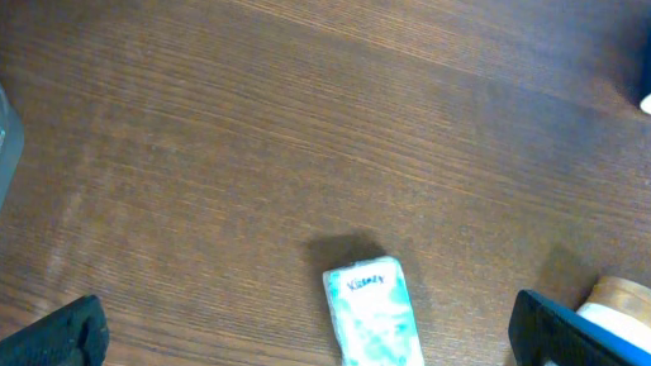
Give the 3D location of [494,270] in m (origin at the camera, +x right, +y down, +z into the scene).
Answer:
(0.132, 0.068, 0.328)

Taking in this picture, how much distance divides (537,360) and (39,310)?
12.07 inches

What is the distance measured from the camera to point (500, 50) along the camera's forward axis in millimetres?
365

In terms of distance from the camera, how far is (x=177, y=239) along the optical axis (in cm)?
29.5

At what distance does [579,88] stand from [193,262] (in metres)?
0.360

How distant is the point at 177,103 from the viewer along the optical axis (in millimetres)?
312

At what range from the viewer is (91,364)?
0.091 m

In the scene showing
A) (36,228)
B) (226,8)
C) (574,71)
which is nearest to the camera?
(36,228)

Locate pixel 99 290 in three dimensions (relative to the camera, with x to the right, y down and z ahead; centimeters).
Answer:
(-15.7, 7.5, 28.1)

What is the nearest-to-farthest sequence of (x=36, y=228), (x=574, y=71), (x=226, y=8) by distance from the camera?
(x=36, y=228), (x=226, y=8), (x=574, y=71)

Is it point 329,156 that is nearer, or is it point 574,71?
point 329,156

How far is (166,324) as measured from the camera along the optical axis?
0.284 metres

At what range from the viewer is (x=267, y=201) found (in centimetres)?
31.0

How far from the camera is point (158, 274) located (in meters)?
0.289

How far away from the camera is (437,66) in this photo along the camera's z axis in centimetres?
35.3

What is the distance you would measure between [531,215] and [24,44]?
0.422 metres

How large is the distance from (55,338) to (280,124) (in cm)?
25.6

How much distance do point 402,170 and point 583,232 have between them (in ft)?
0.529

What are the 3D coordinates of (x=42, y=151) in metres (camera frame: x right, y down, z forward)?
(-0.207, -0.023, 0.291)

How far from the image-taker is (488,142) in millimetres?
347

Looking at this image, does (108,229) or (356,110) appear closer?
(108,229)

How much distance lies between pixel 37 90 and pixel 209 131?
0.432ft

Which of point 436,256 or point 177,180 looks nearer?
point 177,180
